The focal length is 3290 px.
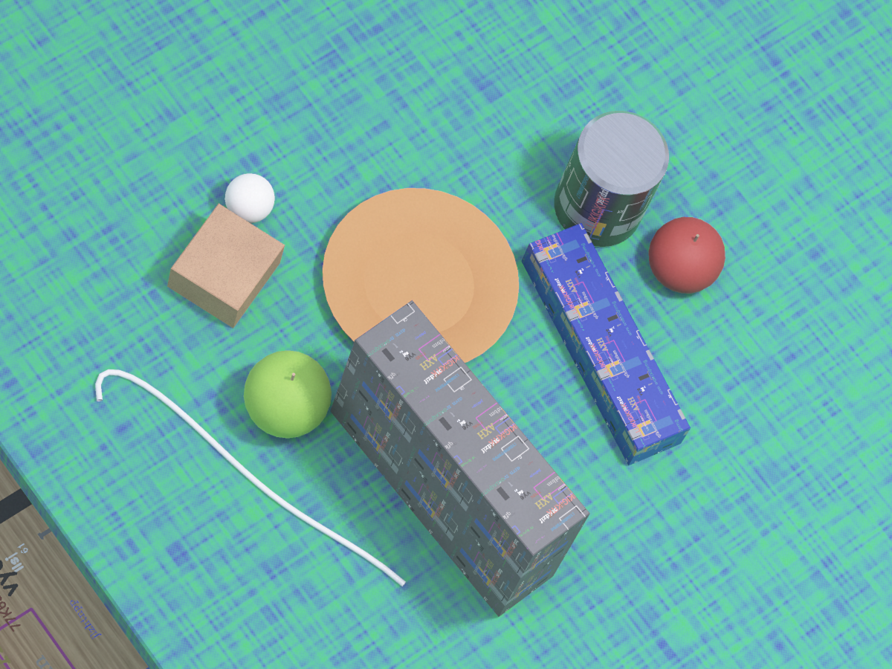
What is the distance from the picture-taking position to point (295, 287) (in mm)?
2638

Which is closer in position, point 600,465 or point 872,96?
point 600,465

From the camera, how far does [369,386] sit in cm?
249.6

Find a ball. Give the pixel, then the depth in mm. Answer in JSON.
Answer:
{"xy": [250, 197], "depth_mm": 2620}

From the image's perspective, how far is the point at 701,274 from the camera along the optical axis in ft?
8.687

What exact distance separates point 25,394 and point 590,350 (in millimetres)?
448

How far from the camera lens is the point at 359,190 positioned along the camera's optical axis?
2680 millimetres

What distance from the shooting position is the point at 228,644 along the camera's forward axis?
8.248 ft

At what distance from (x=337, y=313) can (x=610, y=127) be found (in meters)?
0.263

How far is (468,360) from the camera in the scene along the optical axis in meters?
2.621

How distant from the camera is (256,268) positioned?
8.524 ft

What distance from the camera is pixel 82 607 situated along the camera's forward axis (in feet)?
11.103

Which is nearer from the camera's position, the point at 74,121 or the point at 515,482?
the point at 515,482

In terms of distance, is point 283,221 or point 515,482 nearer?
point 515,482

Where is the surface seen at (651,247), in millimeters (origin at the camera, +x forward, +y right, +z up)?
(2664, 167, 70)

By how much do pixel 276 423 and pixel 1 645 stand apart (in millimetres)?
909

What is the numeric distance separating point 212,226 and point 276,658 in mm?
351

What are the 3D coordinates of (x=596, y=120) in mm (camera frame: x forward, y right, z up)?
(2616, 120, 171)
